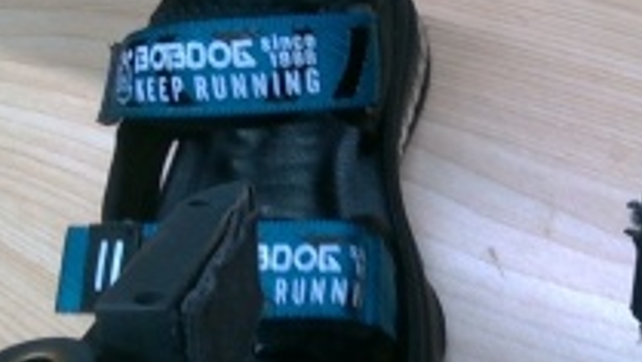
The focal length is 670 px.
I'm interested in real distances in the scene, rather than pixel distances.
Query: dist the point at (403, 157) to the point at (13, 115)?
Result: The point at (13, 115) lies at a distance from the point at (403, 157) of about 15.1 cm.
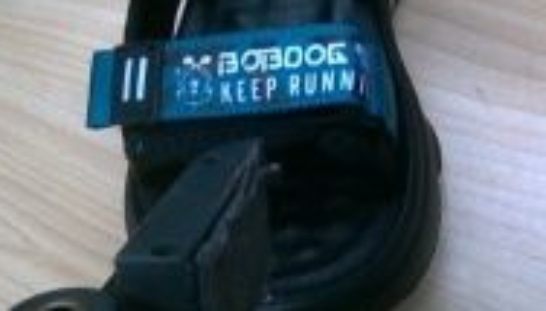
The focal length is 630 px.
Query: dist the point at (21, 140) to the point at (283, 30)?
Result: The point at (283, 30) lies at a distance from the point at (21, 140) of about 13.0 cm.
